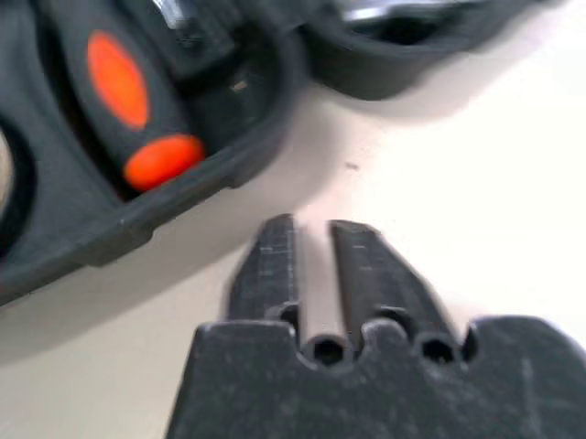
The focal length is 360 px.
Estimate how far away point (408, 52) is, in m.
0.114
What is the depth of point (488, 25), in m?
0.124
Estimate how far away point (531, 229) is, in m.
0.123
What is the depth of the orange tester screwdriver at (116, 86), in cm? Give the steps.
Physical size ≈ 2.6 cm
Edges: (82, 106), (157, 64)
Size in the image = √((157 - 82)² + (106 - 64)²) = 86 px
Distance = focal length · physical size / size in the image = 360 · 2.6 / 86 = 10.9 cm
